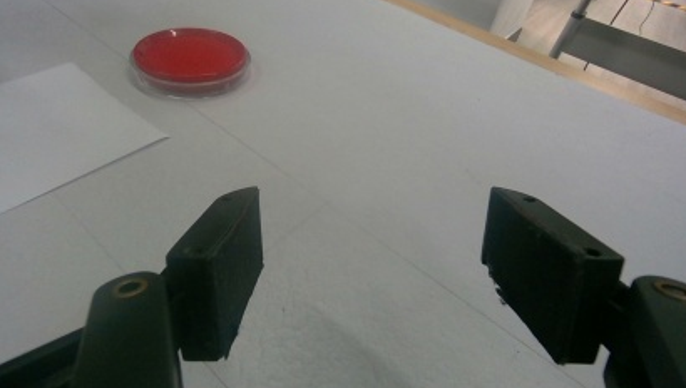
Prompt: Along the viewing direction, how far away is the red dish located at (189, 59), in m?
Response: 0.251 m

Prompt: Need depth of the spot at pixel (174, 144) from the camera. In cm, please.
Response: 20.8 cm

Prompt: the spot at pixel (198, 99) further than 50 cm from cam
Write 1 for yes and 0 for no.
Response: 0

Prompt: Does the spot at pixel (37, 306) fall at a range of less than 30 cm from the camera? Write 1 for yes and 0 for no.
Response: 1

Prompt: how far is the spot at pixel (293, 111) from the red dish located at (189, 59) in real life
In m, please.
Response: 0.082 m

